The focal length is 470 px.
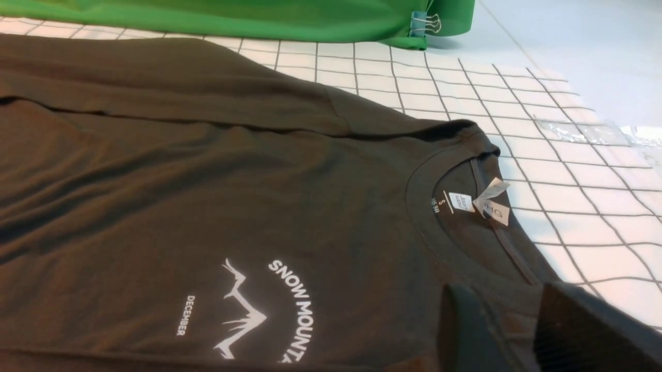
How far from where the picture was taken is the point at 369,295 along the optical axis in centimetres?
30.3

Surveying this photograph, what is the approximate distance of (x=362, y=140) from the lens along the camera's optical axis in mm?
458

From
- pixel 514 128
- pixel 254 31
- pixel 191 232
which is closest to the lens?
pixel 191 232

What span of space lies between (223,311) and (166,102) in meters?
0.27

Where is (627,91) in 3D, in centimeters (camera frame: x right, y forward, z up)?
(38.6, 63.4, 14.0)

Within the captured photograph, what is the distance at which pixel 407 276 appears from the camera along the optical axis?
12.63 inches

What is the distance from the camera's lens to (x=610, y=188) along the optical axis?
437mm

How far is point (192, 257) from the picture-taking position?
31.2 cm

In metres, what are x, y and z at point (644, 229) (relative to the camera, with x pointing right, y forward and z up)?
(0.253, 0.393, -0.029)

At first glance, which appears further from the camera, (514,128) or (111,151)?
(514,128)

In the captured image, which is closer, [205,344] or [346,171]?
[205,344]

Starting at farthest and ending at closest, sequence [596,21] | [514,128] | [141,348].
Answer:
[596,21] > [514,128] > [141,348]

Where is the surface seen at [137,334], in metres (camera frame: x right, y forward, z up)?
(-0.112, 0.260, -0.077)

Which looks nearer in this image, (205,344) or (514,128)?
(205,344)

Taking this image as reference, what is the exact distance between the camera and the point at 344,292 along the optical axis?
304 mm

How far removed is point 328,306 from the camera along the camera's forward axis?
0.29 metres

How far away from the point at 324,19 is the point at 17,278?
19.14 inches

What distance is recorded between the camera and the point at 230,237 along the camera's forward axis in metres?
0.33

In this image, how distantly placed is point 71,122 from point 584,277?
44.0 cm

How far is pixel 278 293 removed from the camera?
0.972 ft

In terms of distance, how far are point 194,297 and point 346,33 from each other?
18.43 inches

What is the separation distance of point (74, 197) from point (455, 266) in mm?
279

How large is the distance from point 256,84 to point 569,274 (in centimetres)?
35.0
